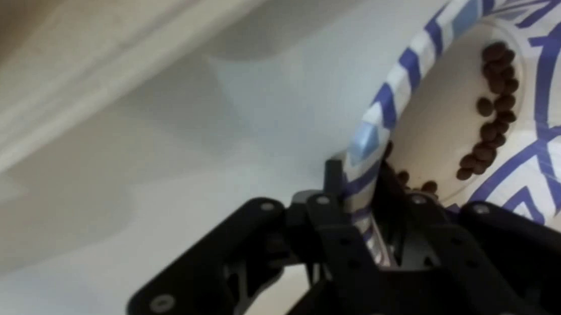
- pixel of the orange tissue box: no orange tissue box visible
- camera depth of the blue-and-white bowl @ 547,93: 181 mm
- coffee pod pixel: not in this picture
